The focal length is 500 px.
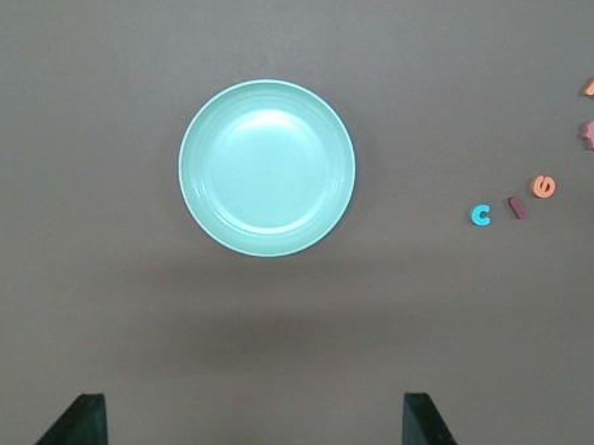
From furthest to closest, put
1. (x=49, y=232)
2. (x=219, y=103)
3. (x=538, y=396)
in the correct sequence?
(x=538, y=396)
(x=49, y=232)
(x=219, y=103)

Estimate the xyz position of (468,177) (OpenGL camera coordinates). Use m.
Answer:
(0.202, 0.054, -0.595)

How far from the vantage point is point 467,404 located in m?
0.64

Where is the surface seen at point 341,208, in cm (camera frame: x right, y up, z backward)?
(5.0, 1.6, -57.0)

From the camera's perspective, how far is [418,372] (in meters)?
0.64

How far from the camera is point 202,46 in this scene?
56.3 centimetres

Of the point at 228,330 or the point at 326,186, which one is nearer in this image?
the point at 326,186

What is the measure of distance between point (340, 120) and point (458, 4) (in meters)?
0.19

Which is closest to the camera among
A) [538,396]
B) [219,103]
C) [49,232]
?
[219,103]

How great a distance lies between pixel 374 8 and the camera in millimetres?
560

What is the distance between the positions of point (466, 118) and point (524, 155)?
0.08m

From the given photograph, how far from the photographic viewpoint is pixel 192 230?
59.8cm

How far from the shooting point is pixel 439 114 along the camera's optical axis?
58.1 centimetres

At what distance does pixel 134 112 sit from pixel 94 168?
8.1cm

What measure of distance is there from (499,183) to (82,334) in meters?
0.54

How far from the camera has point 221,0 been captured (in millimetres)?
555

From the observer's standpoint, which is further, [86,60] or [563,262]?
[563,262]

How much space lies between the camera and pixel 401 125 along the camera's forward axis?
1.911ft

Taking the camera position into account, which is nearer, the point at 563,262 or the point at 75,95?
the point at 75,95

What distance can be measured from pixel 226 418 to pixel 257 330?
0.12 m

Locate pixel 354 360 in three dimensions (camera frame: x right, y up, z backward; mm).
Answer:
(72, -171, -630)

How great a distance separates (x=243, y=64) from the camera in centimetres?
56.7

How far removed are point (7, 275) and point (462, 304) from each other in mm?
557
